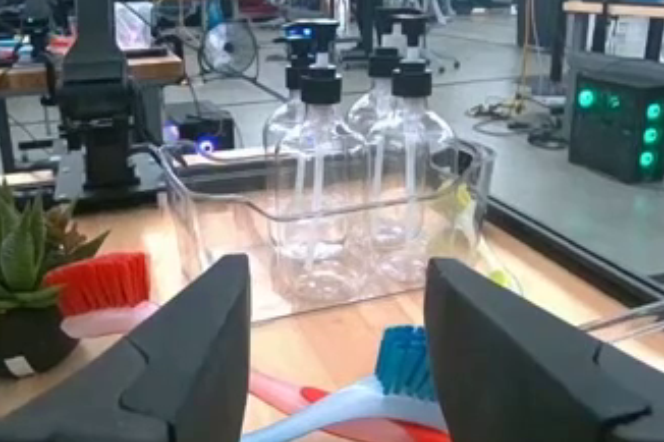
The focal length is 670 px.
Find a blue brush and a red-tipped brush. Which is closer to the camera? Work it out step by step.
Blue brush: pixel (390, 396), depth ~ 33.6 cm
Red-tipped brush: pixel (104, 306), depth ~ 39.4 cm
Depths: 33.6 < 39.4
Closer: blue brush
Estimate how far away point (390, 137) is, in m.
0.502
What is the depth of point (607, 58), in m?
3.523
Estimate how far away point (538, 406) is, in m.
0.069
